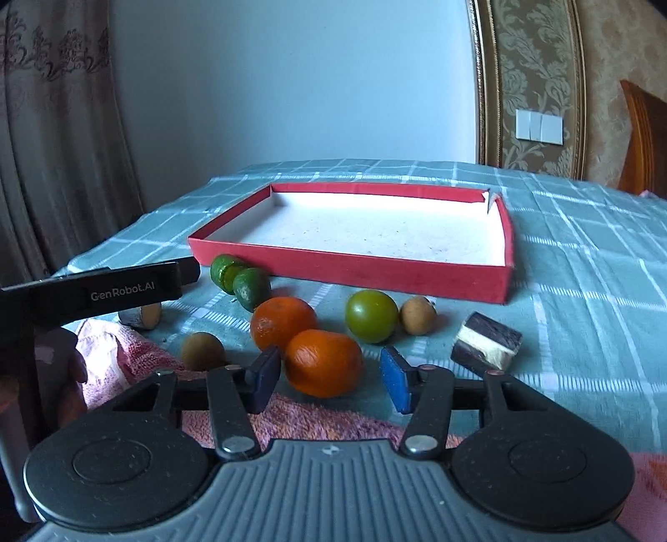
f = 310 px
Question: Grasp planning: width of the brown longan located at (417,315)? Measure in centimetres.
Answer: That'd be about 2.6 centimetres.

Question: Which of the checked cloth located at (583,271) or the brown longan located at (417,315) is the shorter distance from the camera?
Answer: The brown longan is closest.

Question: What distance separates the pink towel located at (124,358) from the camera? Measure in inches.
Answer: It's 6.7 inches away.

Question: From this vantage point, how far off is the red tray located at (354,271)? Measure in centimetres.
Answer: About 25.0 centimetres.

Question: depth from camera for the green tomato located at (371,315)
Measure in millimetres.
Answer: 191 millimetres.

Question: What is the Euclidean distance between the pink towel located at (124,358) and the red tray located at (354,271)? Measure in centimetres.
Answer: I'd say 18.6 centimetres.

